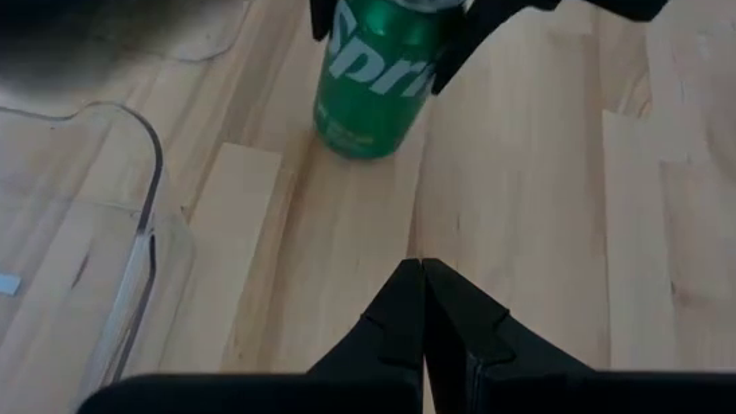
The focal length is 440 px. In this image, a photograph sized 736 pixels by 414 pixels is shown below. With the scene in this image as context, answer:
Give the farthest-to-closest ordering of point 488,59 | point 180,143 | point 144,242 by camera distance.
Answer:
point 488,59, point 180,143, point 144,242

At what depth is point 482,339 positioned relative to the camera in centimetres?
6.5

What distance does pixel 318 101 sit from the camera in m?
0.271

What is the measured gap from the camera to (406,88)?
22.9cm

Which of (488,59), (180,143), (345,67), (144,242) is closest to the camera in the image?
(345,67)

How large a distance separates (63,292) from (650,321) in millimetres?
361

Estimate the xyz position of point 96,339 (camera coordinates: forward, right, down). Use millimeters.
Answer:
(237, -148, 72)

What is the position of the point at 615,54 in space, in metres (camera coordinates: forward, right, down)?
(0.373, 0.217, -0.133)

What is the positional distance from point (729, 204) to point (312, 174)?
1.046 ft

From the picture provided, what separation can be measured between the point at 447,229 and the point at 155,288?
18.3cm

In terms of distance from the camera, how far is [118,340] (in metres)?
0.239

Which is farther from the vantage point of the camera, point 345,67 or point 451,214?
point 451,214

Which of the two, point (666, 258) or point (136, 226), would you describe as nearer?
point (136, 226)

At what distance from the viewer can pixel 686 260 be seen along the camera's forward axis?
304 mm

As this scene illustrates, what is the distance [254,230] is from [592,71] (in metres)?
0.304

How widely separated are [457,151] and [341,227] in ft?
0.339

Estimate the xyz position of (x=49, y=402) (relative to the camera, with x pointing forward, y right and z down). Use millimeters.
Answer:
(224, -163, 100)

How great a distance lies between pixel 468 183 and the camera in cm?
30.5

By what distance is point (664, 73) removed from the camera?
372 millimetres

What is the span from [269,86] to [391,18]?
14.3cm

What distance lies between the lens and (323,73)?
0.254 m

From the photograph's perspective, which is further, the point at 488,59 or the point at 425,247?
the point at 488,59

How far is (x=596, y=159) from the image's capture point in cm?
32.8
